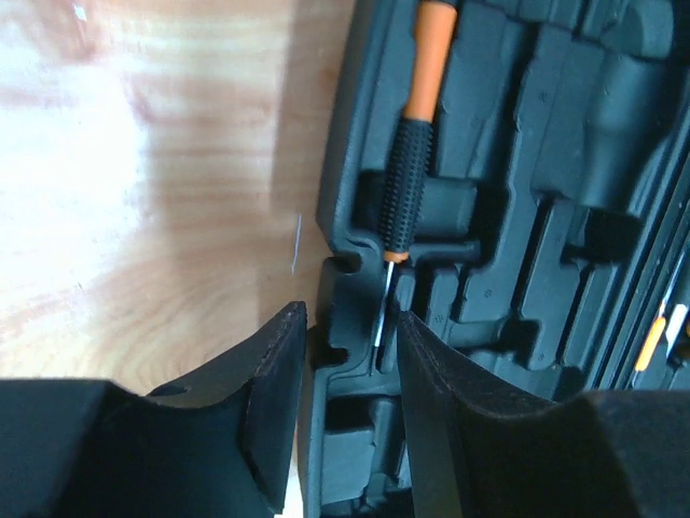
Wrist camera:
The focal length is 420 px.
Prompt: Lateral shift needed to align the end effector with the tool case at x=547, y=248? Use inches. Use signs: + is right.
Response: +3.0

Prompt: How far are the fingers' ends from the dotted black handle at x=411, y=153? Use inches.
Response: 2.3

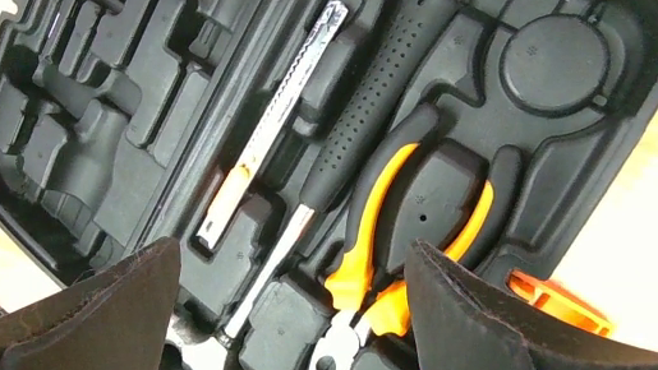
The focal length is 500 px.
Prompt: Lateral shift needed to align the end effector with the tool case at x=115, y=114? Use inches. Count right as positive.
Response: -4.1

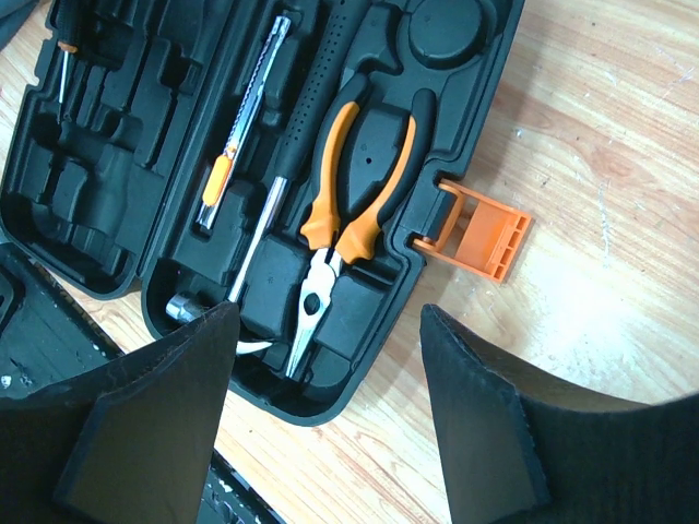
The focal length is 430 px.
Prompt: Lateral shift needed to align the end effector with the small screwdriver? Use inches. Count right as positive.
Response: -7.2

